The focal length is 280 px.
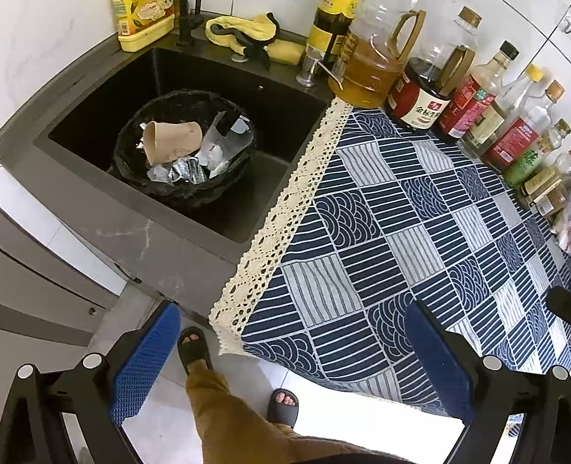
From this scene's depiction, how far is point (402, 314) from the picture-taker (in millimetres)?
303

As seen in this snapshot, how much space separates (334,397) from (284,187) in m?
1.036

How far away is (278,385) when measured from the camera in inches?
39.88

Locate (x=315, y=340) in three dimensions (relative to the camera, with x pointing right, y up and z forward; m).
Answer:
(0.030, -0.111, 0.269)

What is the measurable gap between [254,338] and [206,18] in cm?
64.0

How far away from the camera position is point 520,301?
343mm

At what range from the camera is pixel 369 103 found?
0.443 meters

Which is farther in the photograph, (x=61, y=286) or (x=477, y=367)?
(x=61, y=286)

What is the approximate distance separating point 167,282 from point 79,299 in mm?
770

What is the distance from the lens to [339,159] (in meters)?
0.385

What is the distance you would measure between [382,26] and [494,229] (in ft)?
1.303

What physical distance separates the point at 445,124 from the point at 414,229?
0.804ft

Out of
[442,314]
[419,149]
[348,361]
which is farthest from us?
[419,149]

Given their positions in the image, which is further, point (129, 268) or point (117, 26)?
point (117, 26)

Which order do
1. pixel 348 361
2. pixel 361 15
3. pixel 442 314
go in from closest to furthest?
pixel 348 361 → pixel 442 314 → pixel 361 15

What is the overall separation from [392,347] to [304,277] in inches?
5.15

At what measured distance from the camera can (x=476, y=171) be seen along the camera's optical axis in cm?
44.9

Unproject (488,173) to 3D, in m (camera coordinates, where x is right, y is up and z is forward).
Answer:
(0.421, 0.119, 0.457)

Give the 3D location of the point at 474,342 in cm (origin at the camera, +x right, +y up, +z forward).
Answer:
(25.8, -15.4, 29.6)

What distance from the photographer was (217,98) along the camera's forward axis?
1.581 ft

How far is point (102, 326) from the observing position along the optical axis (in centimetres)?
94.4

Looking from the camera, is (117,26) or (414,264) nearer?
(414,264)

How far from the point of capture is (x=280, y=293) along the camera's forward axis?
290 millimetres
